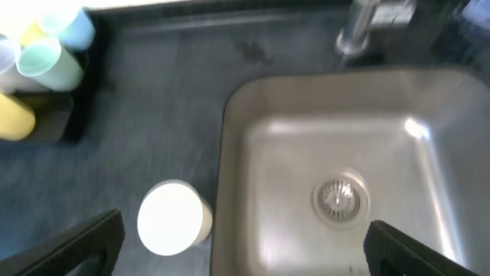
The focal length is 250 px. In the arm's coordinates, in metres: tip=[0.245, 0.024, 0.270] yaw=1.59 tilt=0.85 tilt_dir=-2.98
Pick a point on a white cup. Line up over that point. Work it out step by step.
White cup: pixel (176, 214)
Where the gripper would land: (276, 231)
Gap right in the picture ≈ -0.105 m
Gap up in the picture ≈ 0.015 m
Picture right, in the arm's axes = (cos(yaw), sin(yaw)) = (cos(1.59), sin(1.59)) = (-0.019, 1.000)
Picture up, in the arm's axes = (-sin(yaw), cos(yaw)) = (-1.000, -0.019)
Move = gap right × picture right + gap up × picture up = -0.105 × (-0.019, 1.000) + 0.015 × (-1.000, -0.019) = (-0.013, -0.105) m
Goal = tip + move = (0.245, 0.024) + (-0.013, -0.105) = (0.232, -0.081) m
Length of the move = √((-0.013)² + (-0.105)²) = 0.106 m
Already lined up (within 0.02 m)? 0.106 ≥ 0.02, so no
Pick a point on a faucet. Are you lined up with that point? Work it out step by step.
Faucet: pixel (373, 14)
Where the gripper would land: (276, 231)
Gap right in the picture ≈ 0.151 m
Gap up in the picture ≈ 0.299 m
Picture right, in the arm's axes = (cos(yaw), sin(yaw)) = (cos(1.59), sin(1.59)) = (-0.019, 1.000)
Picture up, in the arm's axes = (-sin(yaw), cos(yaw)) = (-1.000, -0.019)
Move = gap right × picture right + gap up × picture up = 0.151 × (-0.019, 1.000) + 0.299 × (-1.000, -0.019) = (-0.302, 0.145) m
Goal = tip + move = (0.245, 0.024) + (-0.302, 0.145) = (-0.057, 0.169) m
Length of the move = √((-0.302)² + 0.145²) = 0.335 m
Lined up (within 0.02 m)? 0.335 ≥ 0.02, so no
